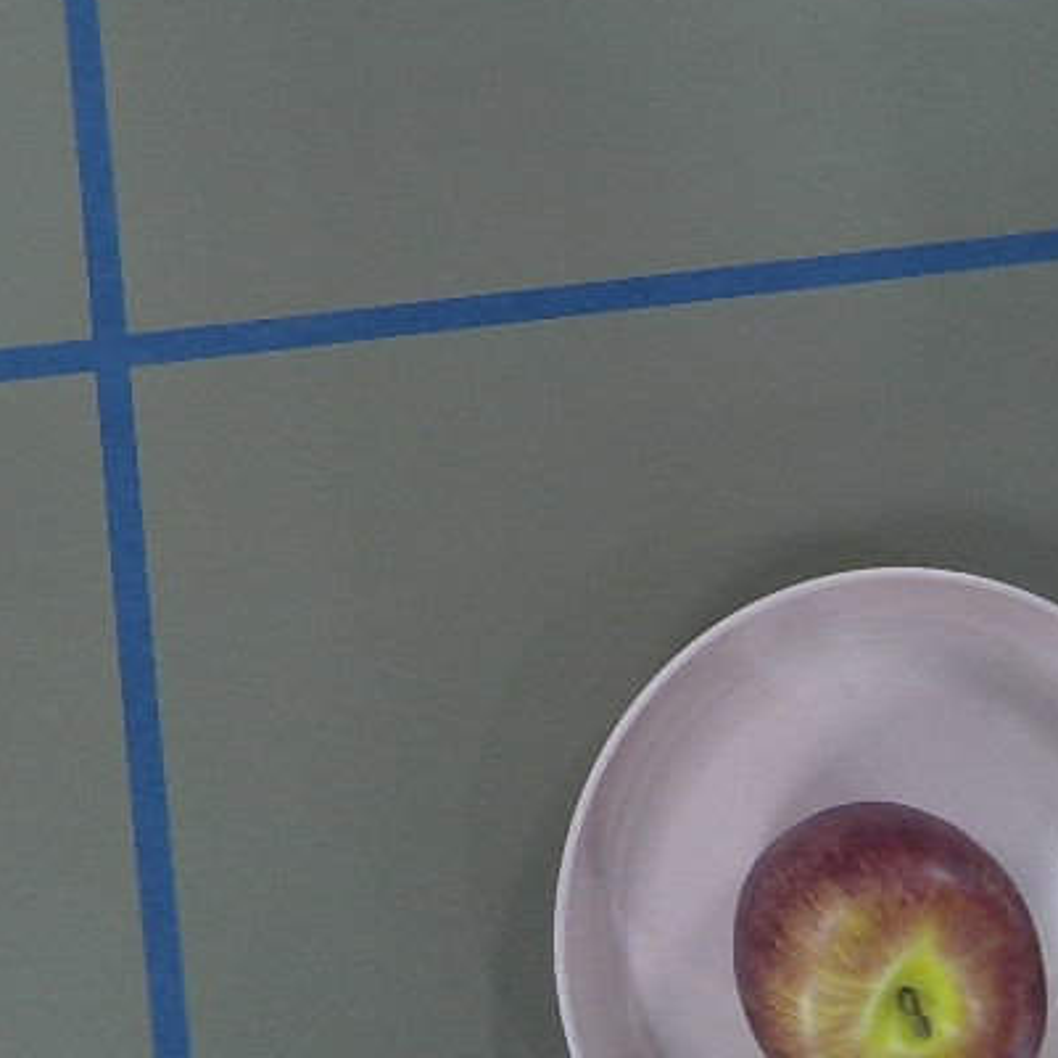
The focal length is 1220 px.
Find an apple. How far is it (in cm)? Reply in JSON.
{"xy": [893, 953], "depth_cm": 29.5}
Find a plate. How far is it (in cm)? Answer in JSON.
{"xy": [660, 850], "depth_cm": 36.0}
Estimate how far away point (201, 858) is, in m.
0.36
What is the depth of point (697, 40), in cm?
39.7
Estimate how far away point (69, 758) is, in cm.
35.6
